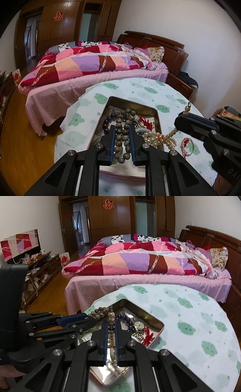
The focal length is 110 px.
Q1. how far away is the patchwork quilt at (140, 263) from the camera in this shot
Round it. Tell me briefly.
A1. The patchwork quilt at (140, 263) sits about 84 cm away.

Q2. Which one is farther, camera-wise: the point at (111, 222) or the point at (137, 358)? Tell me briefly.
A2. I think the point at (111, 222).

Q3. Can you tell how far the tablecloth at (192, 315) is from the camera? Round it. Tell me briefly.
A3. 30 cm, roughly.

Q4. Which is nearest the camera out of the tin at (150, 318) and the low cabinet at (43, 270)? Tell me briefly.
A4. Should be the tin.

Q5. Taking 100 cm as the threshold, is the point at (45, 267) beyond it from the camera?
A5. yes

